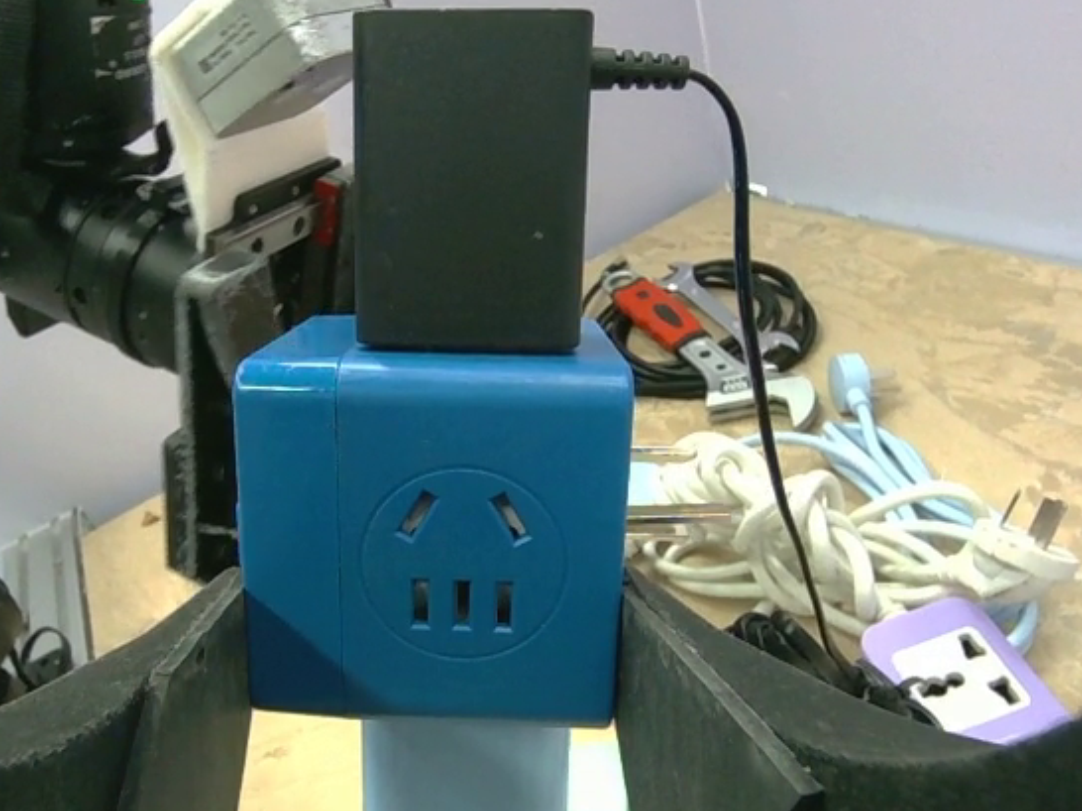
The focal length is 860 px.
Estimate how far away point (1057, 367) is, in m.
0.510
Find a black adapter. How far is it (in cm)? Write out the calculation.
Location: (474, 78)
Edge pixels: (469, 349), (473, 10)
Span in pixels = sqrt((473 - 469)**2 + (349 - 10)**2) = 339 px
Actual span ~ 4.8 cm
Distance = focal length * actual span / span in pixels = 860 * 4.8 / 339 = 12.2 cm
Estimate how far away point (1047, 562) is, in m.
0.302
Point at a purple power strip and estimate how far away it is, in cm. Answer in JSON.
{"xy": [940, 643], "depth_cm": 32.6}
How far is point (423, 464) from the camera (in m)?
0.123
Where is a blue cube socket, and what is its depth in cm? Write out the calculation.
Location: (432, 464)
Edge pixels: (241, 516), (623, 525)
Span in pixels = sqrt((623 - 241)**2 + (525 - 516)**2) = 382 px
Actual span ~ 5.6 cm
Distance = focal length * actual span / span in pixels = 860 * 5.6 / 382 = 12.6 cm
